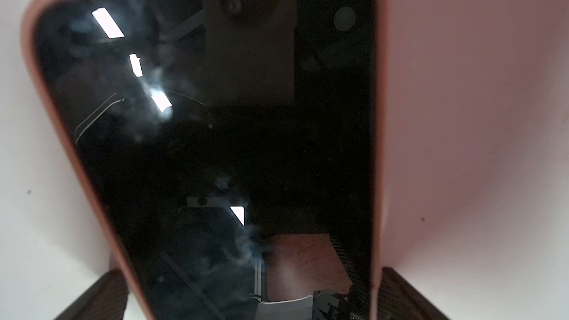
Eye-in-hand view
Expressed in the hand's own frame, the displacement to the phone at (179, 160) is 19 millimetres to the left, 46 millimetres up and 1 millimetre forward.
